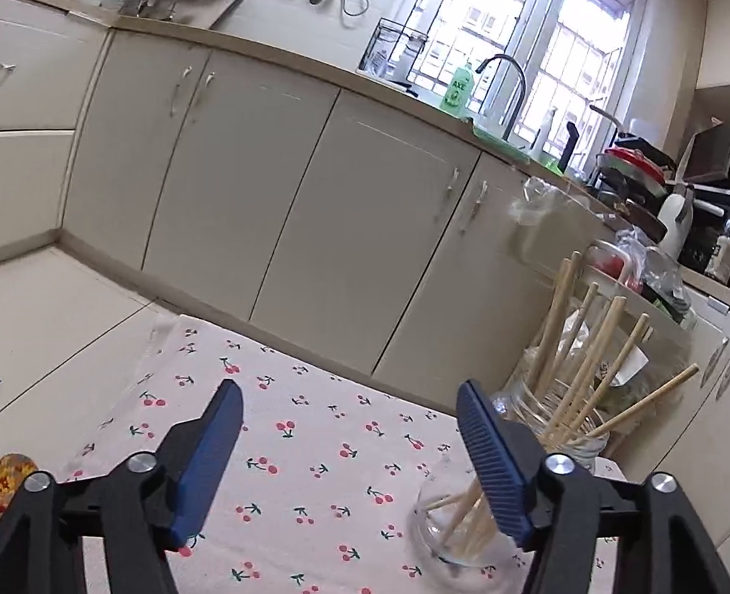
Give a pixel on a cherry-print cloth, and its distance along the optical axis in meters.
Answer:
(300, 507), 0.198 meters

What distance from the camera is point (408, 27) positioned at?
127.8 centimetres

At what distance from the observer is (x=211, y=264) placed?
39.47 inches

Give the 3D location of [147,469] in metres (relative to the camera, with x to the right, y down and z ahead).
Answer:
(-0.048, 0.039, 0.070)

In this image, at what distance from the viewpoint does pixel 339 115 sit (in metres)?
0.856

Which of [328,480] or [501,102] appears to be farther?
[501,102]

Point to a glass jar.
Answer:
(571, 412)

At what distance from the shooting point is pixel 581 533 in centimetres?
5.1

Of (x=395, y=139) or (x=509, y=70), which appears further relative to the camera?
(x=509, y=70)

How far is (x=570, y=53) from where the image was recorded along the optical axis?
131.9cm

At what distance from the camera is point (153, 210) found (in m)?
0.955

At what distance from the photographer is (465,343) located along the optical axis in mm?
1018

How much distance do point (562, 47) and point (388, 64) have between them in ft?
2.709

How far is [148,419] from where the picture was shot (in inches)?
7.77

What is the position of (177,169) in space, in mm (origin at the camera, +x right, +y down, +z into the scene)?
(-496, -337, 913)

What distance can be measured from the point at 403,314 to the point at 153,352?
0.788 metres

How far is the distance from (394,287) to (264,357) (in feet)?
2.284

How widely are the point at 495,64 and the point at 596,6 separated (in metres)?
0.741

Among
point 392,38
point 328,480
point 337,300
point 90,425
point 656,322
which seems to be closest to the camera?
point 328,480
